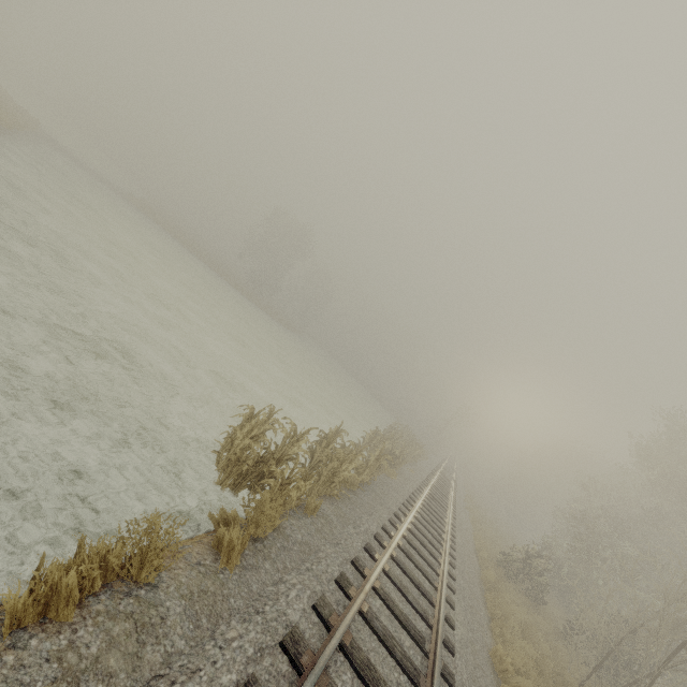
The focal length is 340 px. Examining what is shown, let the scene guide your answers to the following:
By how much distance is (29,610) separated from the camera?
110 inches

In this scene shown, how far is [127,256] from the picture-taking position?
56.8 feet

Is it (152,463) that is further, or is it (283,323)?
(283,323)

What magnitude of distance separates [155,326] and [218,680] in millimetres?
11188

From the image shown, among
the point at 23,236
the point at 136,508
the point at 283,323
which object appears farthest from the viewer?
the point at 283,323

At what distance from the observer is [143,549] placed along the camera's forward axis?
376 cm

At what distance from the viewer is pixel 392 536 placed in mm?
9391

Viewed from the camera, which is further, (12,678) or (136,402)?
(136,402)

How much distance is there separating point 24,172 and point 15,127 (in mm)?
10393

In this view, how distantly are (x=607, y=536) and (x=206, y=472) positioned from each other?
24.8 metres

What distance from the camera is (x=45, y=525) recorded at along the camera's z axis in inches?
165

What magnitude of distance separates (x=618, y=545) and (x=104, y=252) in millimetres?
31845

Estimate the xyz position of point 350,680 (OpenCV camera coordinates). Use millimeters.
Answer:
(89, 4275, 4363)

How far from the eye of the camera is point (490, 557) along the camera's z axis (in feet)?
61.6

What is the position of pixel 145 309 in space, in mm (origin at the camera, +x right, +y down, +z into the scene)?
(-7441, -1270, 12906)

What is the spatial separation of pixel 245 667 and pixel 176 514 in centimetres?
299

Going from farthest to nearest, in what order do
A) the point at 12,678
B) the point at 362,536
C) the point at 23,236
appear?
the point at 23,236
the point at 362,536
the point at 12,678

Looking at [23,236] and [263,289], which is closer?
[23,236]

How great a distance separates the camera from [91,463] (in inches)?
214
